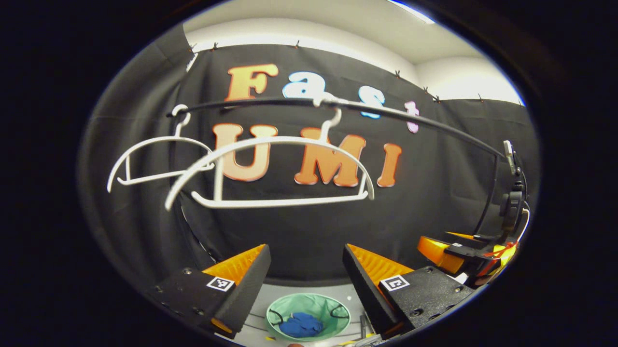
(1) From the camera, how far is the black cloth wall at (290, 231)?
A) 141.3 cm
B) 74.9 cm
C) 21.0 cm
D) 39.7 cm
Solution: B
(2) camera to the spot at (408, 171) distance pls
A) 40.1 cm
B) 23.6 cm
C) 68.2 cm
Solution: C
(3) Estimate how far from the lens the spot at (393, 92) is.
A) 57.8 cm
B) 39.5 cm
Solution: A
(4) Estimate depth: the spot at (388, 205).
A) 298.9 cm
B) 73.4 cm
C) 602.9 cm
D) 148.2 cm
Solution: B
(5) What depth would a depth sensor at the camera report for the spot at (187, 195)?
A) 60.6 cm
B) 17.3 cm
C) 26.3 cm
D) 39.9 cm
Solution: A
